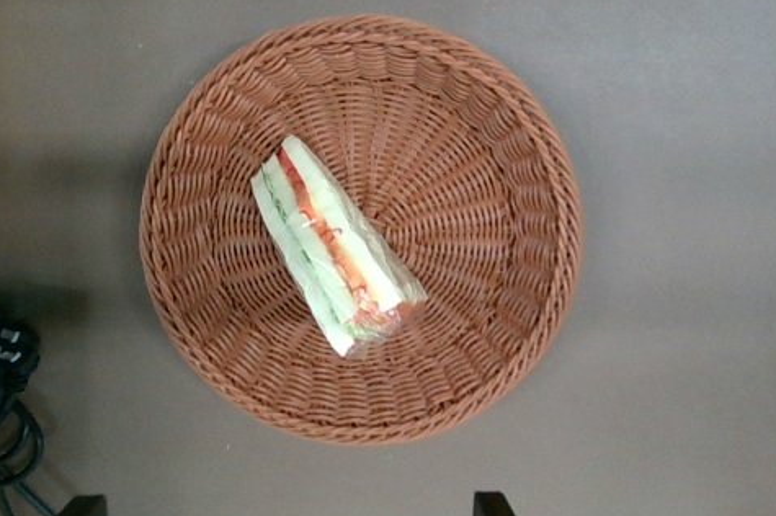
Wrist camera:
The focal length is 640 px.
the basket at pixel (502, 276) measured width: 29cm
depth at the sandwich at pixel (337, 250): 38cm
